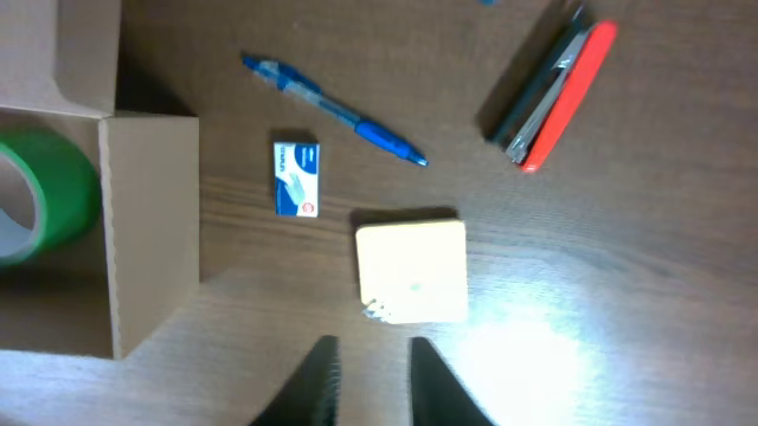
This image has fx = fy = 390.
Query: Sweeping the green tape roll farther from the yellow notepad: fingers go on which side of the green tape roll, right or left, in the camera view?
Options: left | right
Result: right
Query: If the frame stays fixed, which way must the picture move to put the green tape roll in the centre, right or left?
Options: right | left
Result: right
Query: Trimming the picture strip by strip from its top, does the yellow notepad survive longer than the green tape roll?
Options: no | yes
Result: yes
